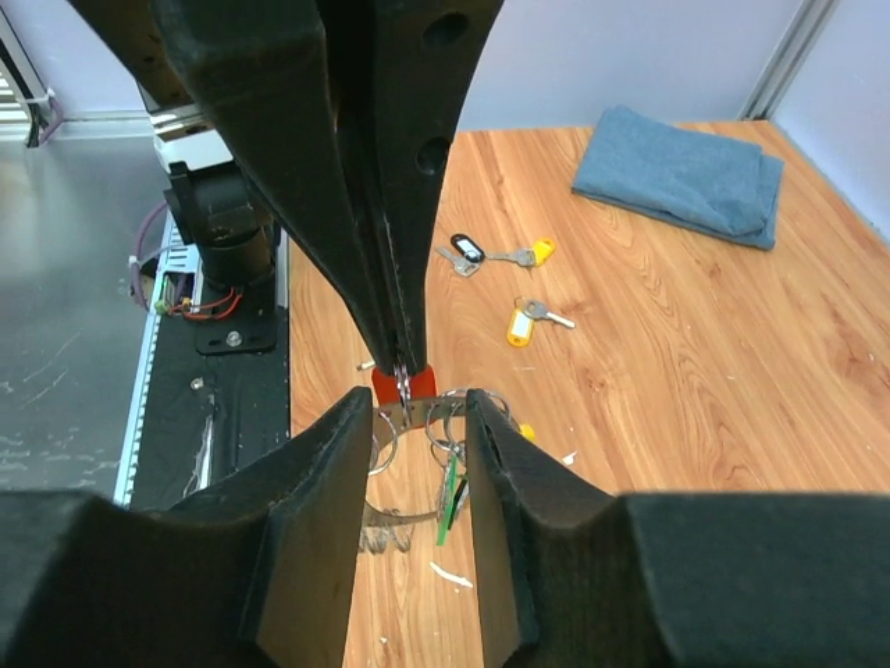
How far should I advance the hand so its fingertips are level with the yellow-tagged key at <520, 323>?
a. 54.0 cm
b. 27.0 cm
b.
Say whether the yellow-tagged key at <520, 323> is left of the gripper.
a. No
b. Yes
a.
